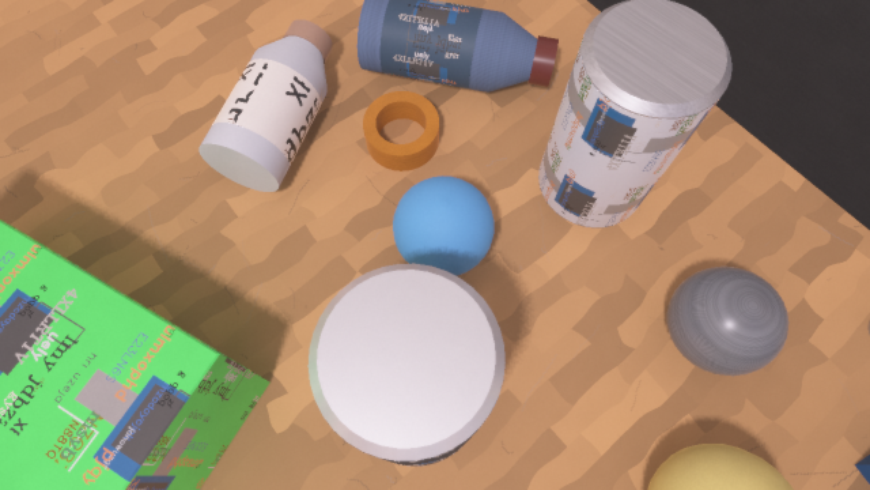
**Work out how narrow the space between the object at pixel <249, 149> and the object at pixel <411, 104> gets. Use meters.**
0.029

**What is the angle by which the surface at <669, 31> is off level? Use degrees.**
0

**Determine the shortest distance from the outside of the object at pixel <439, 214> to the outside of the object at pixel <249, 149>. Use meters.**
0.074

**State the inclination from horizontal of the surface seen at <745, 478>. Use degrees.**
35

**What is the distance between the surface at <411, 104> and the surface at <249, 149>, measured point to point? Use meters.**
0.106

